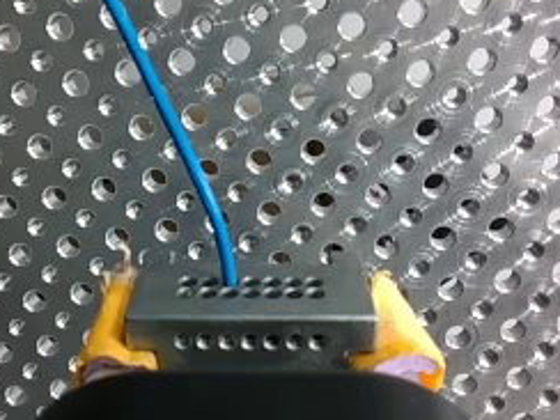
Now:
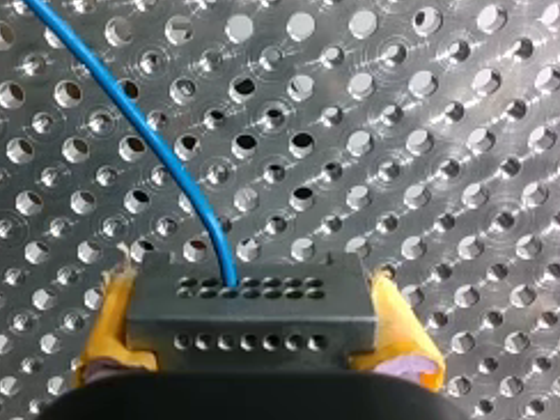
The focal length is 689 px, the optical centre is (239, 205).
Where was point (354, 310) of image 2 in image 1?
moved
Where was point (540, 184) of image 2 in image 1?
out of view
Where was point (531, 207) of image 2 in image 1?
out of view
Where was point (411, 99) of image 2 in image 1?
out of view
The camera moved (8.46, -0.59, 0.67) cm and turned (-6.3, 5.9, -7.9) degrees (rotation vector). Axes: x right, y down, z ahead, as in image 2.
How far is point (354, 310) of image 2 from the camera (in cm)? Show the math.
Same point in image 1: it moved, so can't triangulate
Depth: about 11.5 cm
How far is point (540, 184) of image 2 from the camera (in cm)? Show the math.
Same point in image 1: out of view, so can't triangulate
Depth: about 24.2 cm
